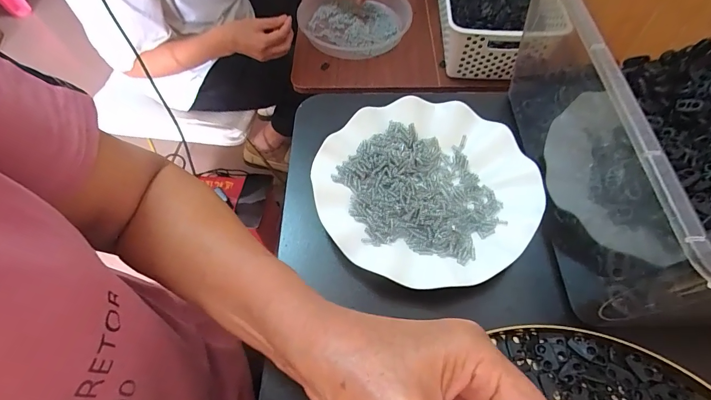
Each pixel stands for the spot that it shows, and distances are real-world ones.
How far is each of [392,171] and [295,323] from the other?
0.170 metres

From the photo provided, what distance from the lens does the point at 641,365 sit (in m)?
0.244

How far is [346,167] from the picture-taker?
325 mm

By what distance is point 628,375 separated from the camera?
9.54 inches

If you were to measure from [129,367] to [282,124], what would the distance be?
916mm

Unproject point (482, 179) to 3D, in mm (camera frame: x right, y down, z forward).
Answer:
(114, -19, 328)

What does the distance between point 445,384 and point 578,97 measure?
308 mm

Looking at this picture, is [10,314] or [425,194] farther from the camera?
[425,194]

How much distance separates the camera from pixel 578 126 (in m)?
0.337

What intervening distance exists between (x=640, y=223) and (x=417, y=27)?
689mm

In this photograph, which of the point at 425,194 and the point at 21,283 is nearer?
the point at 21,283

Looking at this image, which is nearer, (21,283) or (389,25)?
(21,283)

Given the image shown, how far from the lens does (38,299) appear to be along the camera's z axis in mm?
165

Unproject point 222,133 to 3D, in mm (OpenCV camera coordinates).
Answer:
(-328, -165, 920)

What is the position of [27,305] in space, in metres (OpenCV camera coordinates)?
(-0.140, 0.045, 0.162)

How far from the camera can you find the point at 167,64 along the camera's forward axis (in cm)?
74.2

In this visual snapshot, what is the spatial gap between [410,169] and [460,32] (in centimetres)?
42.2

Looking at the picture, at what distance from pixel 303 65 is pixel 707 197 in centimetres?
73.2

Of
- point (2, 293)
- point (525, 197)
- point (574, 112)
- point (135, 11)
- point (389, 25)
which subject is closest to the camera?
point (2, 293)

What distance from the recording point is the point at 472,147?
0.342 m

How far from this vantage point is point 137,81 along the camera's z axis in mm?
922

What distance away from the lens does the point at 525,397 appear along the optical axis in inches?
6.22

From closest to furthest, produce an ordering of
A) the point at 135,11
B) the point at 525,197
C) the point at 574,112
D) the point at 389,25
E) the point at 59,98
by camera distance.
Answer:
the point at 59,98 → the point at 525,197 → the point at 574,112 → the point at 135,11 → the point at 389,25
